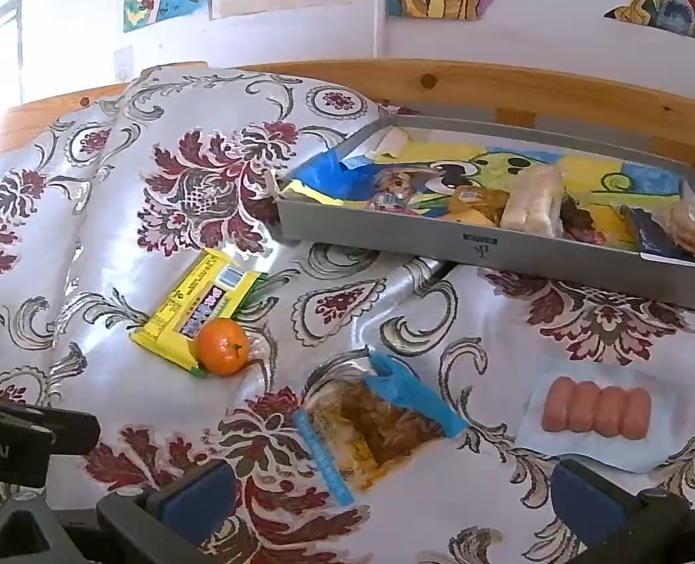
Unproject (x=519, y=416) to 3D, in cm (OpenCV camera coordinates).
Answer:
(9.9, 7.7, 26.2)

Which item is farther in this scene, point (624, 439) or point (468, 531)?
point (624, 439)

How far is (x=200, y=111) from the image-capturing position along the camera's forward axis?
488 millimetres

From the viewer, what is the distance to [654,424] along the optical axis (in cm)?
22.3

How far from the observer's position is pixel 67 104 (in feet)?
1.898

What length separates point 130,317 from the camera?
0.331 meters

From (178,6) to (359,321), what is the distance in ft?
2.468

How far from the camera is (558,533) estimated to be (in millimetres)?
183

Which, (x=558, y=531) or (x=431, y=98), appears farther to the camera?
(x=431, y=98)

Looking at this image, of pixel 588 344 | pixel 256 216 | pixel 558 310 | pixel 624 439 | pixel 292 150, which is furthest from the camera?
pixel 292 150

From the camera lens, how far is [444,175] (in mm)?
474

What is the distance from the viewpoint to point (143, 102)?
485mm

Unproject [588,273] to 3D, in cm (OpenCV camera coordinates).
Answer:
(15.9, -0.9, 29.7)

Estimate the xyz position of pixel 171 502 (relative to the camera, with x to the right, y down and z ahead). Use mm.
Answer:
(-40, 47, 94)

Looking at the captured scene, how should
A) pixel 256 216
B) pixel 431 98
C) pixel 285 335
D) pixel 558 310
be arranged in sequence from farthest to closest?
pixel 431 98
pixel 256 216
pixel 285 335
pixel 558 310

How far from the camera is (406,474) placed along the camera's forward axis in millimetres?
243

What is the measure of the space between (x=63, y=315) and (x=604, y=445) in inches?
13.82

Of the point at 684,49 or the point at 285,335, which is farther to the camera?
the point at 684,49

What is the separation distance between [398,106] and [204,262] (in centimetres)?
34.4

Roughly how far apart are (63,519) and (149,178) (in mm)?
392

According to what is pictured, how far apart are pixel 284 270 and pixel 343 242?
0.059m

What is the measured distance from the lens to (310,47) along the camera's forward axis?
67.5 centimetres

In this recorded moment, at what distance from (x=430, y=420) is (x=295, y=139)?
32.1 cm
